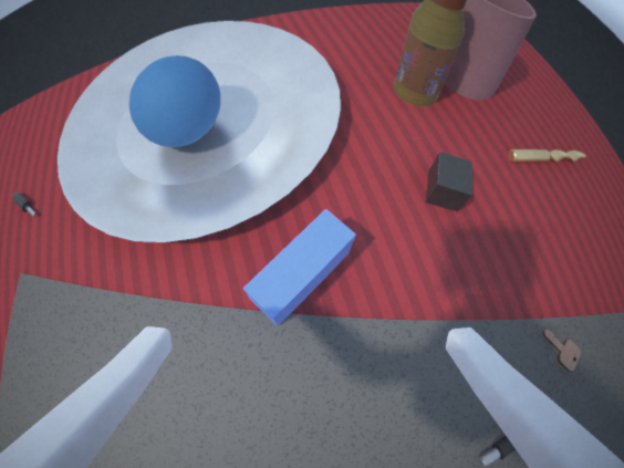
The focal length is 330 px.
- Is the plug at (497, 451) further back in the scene than the bottle at (432, 43)? Reply YES or NO.
= NO
- Could you estimate how far the point at (620, 416) is from the camera in millimetres?
= 169
- What's nearer the camera in this picture, the block at (300, 267) or the plate at (218, 168)?
= block
